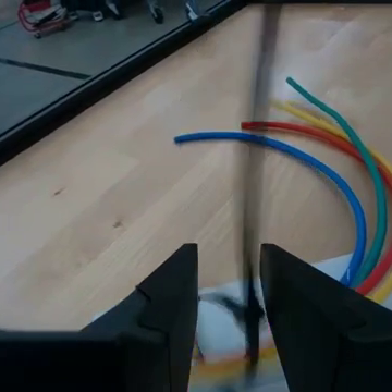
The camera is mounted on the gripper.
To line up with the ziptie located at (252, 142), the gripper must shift right.
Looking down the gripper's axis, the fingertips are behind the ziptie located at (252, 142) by 16.9 cm.
